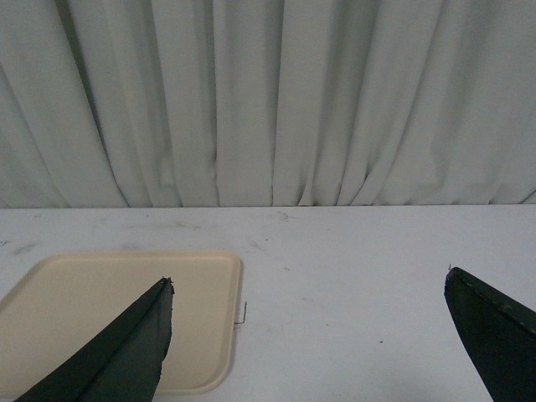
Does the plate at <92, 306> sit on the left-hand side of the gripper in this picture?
Yes.
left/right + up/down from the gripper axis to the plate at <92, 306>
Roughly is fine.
24 cm left; 26 cm down.
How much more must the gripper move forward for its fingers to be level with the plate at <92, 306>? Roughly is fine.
23 cm.
